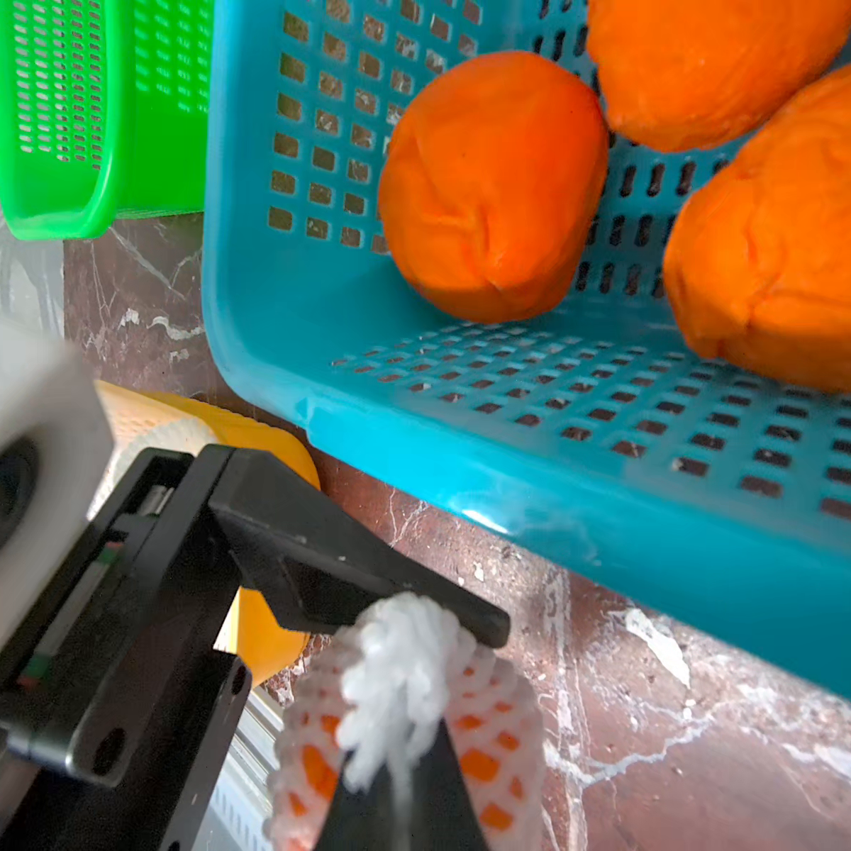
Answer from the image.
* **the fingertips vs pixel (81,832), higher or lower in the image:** Higher.
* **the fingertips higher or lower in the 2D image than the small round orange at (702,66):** Lower.
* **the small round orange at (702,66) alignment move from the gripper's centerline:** Right 7 centimeters / up 11 centimeters.
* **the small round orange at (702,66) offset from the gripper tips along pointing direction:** 7 centimeters.
